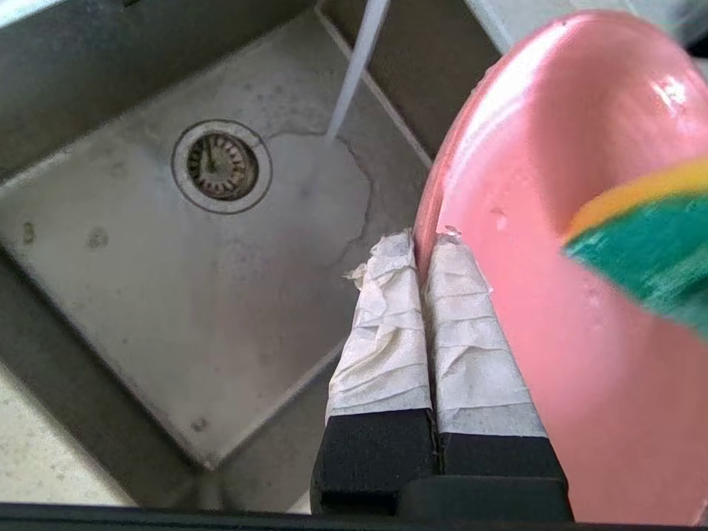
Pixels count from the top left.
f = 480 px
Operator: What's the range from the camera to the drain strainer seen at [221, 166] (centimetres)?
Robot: 59.8 cm.
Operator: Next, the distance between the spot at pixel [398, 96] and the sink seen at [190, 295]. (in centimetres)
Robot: 36.4 cm.
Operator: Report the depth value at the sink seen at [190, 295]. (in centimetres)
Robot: 56.2 cm.
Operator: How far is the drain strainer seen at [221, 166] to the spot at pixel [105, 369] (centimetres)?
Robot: 26.9 cm.
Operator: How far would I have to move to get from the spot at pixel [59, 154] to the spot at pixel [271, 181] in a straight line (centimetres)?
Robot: 23.4 cm.
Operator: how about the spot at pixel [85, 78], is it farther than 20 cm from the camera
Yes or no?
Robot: Yes.
